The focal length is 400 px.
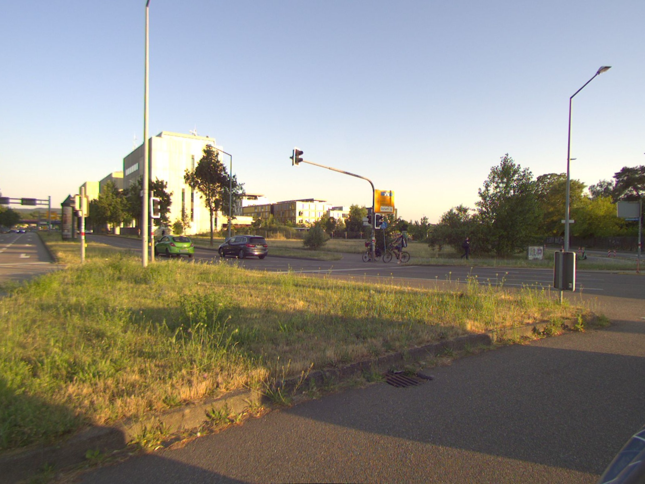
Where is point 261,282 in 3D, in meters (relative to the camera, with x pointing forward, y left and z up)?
(10.61, 1.60, -1.02)

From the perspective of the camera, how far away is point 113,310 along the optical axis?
657 centimetres

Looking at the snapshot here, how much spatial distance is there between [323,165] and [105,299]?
17.3 metres

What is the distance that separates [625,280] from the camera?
1552 cm

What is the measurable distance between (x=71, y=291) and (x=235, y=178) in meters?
39.7

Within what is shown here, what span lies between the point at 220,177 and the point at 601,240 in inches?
2427

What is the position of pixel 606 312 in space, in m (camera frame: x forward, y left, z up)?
(7.96, -5.65, -1.35)

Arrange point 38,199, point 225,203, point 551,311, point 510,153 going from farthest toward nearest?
point 38,199
point 225,203
point 510,153
point 551,311

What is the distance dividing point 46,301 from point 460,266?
1925 centimetres

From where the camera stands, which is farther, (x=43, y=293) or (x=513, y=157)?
(x=513, y=157)

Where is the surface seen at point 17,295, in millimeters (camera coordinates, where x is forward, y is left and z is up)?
(8157, 6181, -1040)

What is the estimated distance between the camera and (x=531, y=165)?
30.3 metres

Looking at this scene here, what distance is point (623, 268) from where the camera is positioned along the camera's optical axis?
21.5 meters

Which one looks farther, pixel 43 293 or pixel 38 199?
pixel 38 199

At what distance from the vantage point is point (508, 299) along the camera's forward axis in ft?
26.7

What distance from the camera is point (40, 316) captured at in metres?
6.09

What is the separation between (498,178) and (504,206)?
7.35ft

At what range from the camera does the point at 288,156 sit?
2174cm

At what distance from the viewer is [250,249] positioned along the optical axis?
2659 cm

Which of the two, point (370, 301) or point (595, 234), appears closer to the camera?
point (370, 301)

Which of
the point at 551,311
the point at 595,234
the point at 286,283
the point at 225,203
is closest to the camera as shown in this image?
the point at 551,311

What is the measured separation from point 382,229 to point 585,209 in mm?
51000

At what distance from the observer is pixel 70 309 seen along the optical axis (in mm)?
6581
